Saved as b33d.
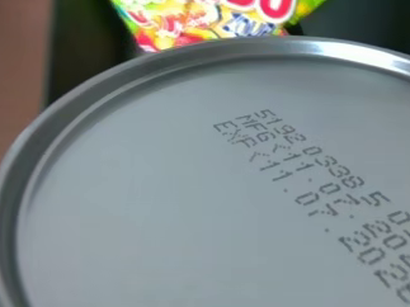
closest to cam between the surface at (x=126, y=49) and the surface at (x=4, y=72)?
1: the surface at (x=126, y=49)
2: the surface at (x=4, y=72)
1
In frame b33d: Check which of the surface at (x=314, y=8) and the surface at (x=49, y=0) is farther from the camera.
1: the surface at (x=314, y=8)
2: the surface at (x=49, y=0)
2
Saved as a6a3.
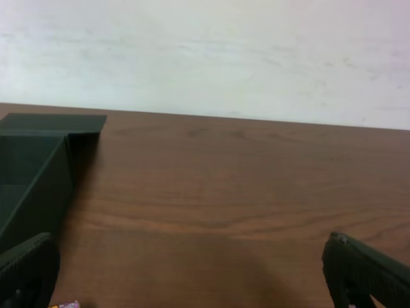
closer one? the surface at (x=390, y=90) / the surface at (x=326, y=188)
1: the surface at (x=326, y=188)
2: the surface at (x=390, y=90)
1
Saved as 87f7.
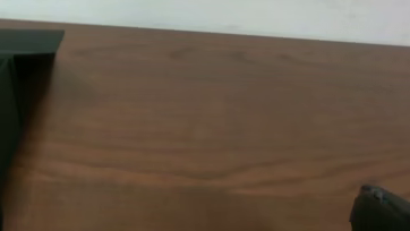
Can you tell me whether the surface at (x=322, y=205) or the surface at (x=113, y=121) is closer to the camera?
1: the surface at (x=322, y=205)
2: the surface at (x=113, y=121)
1
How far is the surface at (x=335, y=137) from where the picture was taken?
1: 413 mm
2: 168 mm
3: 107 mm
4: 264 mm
1
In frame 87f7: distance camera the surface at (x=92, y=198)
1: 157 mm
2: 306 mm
2
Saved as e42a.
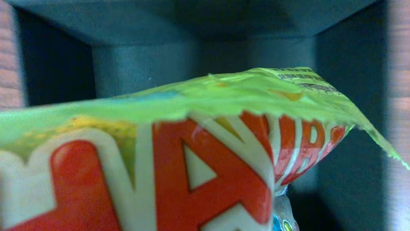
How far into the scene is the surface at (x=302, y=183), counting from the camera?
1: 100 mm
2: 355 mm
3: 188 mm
3
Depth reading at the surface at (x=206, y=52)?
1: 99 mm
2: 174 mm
2
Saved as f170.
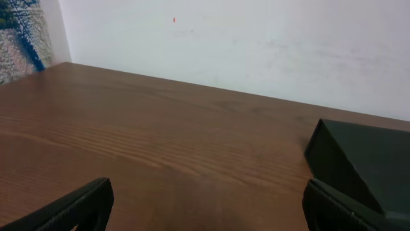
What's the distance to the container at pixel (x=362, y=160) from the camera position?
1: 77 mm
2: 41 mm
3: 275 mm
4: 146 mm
3
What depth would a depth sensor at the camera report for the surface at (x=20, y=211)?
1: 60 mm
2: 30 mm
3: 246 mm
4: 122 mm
3
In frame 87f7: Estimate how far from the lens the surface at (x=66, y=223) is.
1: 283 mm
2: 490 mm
1
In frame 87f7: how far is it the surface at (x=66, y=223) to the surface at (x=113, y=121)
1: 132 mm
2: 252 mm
1
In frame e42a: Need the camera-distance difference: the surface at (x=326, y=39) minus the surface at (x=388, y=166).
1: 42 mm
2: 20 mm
1
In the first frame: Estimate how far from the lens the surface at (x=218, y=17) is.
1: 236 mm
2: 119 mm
1
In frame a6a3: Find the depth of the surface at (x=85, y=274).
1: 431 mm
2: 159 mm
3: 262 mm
3
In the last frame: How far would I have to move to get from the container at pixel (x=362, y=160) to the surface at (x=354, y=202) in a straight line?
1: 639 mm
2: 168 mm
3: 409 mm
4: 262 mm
4
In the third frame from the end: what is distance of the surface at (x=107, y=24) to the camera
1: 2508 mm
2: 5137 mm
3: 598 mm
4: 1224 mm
3
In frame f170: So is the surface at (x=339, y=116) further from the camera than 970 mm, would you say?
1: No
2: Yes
1
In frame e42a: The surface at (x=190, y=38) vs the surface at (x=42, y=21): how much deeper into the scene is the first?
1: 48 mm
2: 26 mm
1
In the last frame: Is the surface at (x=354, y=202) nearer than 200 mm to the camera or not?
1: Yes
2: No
1
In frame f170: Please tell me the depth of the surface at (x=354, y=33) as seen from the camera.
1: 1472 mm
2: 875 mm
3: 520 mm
3
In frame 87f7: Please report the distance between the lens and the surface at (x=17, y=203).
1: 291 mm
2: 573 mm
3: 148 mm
1
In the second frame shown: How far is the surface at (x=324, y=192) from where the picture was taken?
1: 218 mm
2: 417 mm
2
